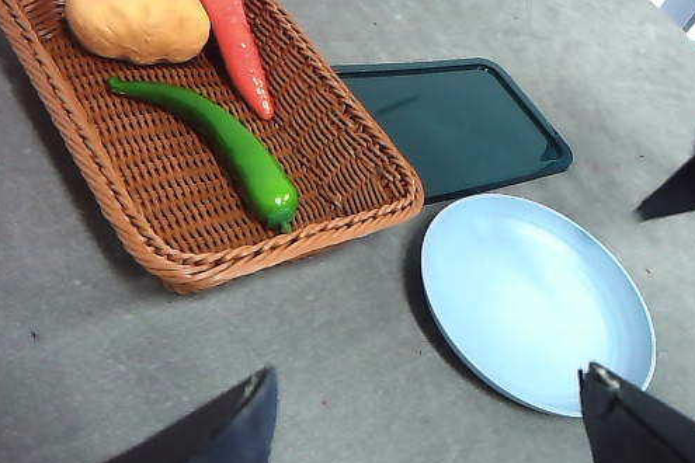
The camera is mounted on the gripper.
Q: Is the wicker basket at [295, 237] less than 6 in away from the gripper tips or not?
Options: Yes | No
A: No
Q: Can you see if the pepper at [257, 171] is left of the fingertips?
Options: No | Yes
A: Yes
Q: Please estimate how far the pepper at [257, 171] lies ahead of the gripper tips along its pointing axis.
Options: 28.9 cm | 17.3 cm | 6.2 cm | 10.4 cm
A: 28.9 cm
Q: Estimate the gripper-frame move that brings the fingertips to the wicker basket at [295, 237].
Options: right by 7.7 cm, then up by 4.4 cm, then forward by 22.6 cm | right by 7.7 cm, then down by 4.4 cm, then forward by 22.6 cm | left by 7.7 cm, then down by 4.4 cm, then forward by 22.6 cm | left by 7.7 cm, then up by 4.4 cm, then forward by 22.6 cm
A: left by 7.7 cm, then down by 4.4 cm, then forward by 22.6 cm
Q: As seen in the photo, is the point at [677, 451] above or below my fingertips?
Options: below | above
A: below
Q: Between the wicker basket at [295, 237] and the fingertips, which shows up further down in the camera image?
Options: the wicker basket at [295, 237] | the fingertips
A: the fingertips
